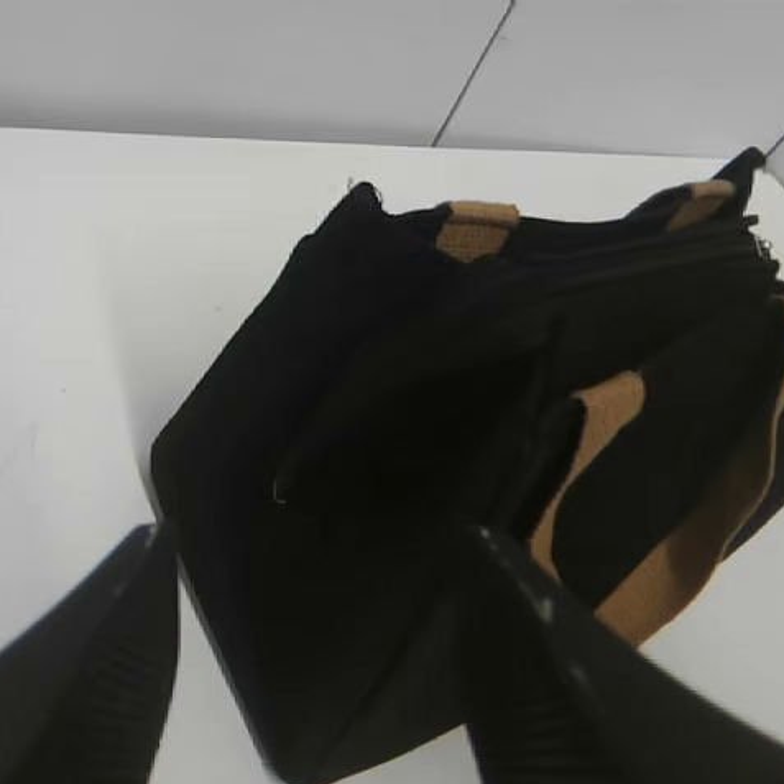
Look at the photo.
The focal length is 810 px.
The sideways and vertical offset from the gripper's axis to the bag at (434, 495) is 3.4 cm to the right and 4.2 cm down.
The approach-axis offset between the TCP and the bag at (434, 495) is 9.8 cm.
